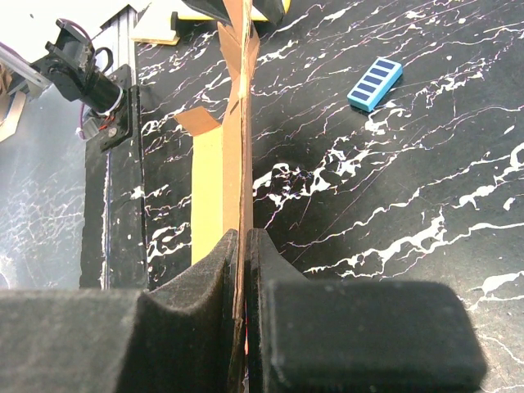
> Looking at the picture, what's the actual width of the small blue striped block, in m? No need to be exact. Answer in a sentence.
I'd put it at 0.03 m.
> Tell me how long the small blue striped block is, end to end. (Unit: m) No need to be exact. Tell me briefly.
close to 0.06 m
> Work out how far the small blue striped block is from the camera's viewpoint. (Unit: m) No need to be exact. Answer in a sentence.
That's 0.34 m.
